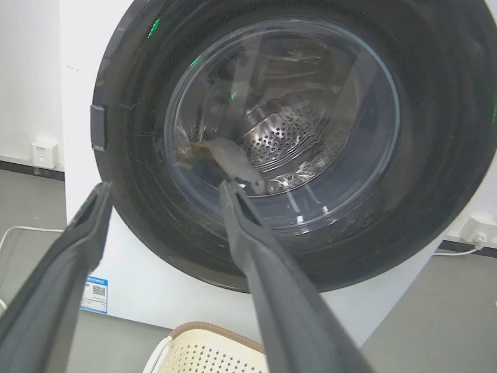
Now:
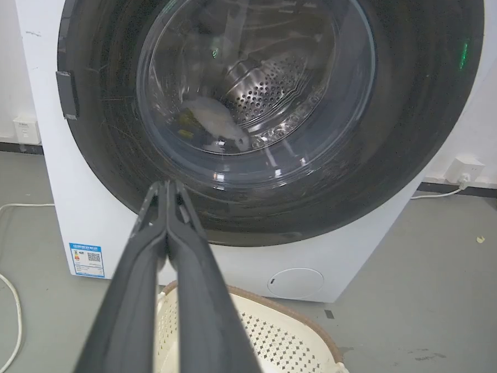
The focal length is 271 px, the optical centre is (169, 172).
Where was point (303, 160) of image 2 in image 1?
[325, 209]
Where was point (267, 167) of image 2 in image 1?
[289, 212]
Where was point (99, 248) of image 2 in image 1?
[105, 281]
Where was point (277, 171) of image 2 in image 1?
[299, 218]
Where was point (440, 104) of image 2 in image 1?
[463, 163]
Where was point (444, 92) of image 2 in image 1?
[467, 152]
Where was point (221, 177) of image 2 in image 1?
hidden
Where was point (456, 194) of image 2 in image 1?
[472, 254]
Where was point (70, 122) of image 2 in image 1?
[97, 153]
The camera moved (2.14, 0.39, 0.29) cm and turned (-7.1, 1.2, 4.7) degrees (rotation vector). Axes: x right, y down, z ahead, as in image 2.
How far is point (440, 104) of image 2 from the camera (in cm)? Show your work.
In image 1: (463, 163)
Lens distortion: too large to triangulate
Estimated depth ≈ 29.9 cm
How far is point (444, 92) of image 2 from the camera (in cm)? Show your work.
In image 1: (467, 152)
Lens distortion: too large to triangulate
Estimated depth ≈ 29.2 cm
